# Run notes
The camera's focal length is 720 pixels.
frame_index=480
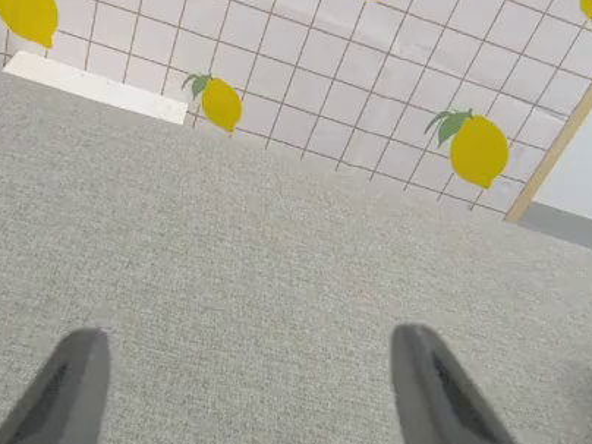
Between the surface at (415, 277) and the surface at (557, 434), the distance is 96 mm.
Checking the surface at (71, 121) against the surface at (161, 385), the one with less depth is the surface at (161, 385).
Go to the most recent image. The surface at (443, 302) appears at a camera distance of 336 mm.
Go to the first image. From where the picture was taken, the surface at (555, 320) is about 361 mm away.
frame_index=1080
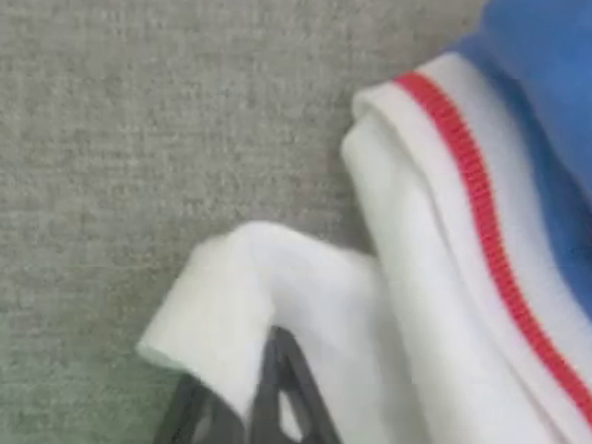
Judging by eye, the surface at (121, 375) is 103 mm from the camera.
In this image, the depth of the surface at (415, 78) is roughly 109 mm.
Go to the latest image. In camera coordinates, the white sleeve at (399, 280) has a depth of 101 mm.
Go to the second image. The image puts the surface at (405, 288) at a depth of 101 mm.
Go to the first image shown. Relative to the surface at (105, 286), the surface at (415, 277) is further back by 84 mm.
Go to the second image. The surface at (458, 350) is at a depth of 98 mm.
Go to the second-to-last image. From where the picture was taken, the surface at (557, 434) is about 286 mm away.
